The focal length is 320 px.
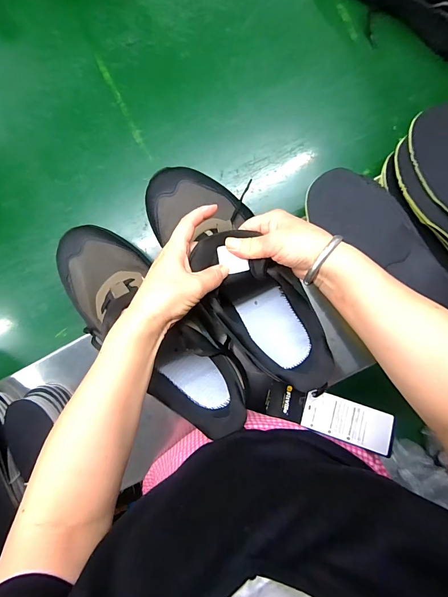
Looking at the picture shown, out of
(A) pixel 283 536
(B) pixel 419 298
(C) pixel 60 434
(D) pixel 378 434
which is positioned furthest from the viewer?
(D) pixel 378 434

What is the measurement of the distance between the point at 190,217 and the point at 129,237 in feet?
0.693

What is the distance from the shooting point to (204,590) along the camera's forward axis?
0.553 ft

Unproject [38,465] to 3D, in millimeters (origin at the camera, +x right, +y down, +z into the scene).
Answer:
(-153, 138, 244)

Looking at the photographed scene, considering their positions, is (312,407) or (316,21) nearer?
(312,407)

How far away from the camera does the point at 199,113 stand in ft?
1.586

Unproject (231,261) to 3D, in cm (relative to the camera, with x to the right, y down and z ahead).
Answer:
(0.6, -3.8, 33.9)

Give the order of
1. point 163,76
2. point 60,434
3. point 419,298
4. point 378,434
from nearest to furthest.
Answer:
point 60,434 → point 419,298 → point 378,434 → point 163,76

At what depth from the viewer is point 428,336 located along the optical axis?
0.262 meters

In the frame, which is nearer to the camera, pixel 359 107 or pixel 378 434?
pixel 378 434

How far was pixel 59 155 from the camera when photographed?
498 millimetres

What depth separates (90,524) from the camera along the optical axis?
0.235m

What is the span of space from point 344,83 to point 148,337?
47.3 cm

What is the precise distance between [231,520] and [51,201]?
514 mm

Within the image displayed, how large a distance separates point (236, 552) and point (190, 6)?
64.9 centimetres

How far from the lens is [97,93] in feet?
1.550

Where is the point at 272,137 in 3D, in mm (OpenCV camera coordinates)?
(68, -237, 490)

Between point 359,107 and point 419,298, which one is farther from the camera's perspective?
point 359,107

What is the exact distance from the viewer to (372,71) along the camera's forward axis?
1.626 feet

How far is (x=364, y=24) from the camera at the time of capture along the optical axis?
487 mm

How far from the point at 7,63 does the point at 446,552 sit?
710mm

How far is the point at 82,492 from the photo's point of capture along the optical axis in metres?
0.239

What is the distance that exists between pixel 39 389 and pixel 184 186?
1.184 feet
